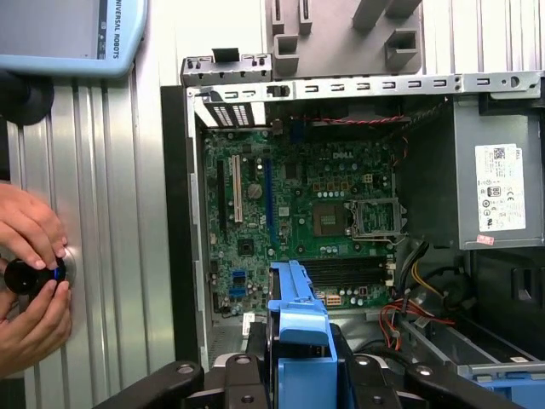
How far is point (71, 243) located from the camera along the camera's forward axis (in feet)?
1.510

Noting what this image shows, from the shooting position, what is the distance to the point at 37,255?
411mm

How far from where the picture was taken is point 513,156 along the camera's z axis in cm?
30.0

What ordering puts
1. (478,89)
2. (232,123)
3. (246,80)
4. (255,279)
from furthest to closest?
1. (255,279)
2. (232,123)
3. (246,80)
4. (478,89)

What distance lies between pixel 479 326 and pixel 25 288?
55.9 cm

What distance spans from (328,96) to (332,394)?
0.233 metres

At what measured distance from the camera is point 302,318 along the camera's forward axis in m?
0.130

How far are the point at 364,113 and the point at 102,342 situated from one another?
45.0cm

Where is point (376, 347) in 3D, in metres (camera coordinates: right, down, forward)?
(0.127, 0.168, 0.407)

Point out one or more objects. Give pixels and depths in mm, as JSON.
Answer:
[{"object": "small black knob", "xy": [30, 274], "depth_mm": 416}]

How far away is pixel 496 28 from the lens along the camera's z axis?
0.455m

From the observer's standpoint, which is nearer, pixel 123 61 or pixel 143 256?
pixel 123 61

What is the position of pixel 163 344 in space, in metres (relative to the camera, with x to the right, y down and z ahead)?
(-0.152, 0.188, 0.465)

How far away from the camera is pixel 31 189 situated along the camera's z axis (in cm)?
45.6

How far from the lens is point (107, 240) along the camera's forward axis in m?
0.461

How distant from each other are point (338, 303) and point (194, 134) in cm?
28.1

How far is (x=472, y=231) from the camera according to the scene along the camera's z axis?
0.302m

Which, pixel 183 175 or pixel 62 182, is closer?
pixel 183 175
